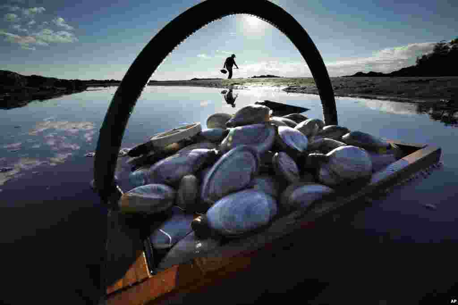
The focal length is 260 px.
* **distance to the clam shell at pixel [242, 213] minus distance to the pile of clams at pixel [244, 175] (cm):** -5.7
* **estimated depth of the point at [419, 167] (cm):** 43.4
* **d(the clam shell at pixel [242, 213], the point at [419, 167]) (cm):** 34.5
